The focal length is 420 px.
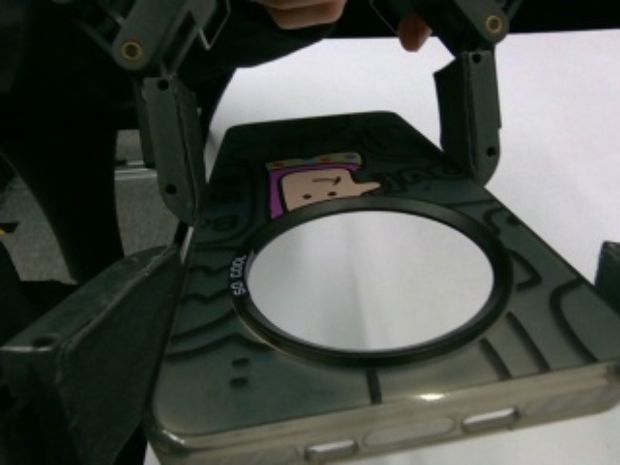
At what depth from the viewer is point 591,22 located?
1078mm

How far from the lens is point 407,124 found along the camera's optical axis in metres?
0.16

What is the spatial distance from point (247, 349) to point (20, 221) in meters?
1.55

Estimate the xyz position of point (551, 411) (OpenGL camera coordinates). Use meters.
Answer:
(0.038, -0.028, -0.062)

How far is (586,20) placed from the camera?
1.07 meters

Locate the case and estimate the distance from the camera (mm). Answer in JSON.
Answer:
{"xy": [541, 328], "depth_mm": 67}

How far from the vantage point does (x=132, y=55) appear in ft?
0.37

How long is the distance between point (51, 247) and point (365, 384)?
55.78 inches

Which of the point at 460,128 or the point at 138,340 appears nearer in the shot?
the point at 138,340

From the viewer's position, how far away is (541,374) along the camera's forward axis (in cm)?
6.0

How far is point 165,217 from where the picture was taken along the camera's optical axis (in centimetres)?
130.1

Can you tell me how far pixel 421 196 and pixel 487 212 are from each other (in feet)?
0.06

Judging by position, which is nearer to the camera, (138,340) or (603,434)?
(138,340)

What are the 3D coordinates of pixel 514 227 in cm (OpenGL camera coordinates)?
(4.7, 0.1, -9.3)

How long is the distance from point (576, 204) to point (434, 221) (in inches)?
9.39

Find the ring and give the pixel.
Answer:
(260, 328)

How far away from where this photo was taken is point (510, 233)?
0.09m

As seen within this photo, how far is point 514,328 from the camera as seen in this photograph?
6.8 centimetres

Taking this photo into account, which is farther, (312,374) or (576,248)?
(576,248)
